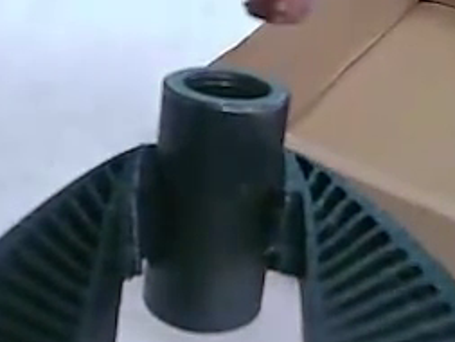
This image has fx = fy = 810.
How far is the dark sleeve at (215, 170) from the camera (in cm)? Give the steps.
Actual span ≈ 4.1 cm
Edge pixels: (193, 330), (230, 69)
Span in the image = √((230 − 193)² + (330 − 69)²) = 264 px
Distance = focal length × actual span / span in the image = 810 × 4.1 / 264 = 12.6 cm
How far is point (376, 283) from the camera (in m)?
0.097
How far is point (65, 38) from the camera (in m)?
0.298
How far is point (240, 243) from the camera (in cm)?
12.2
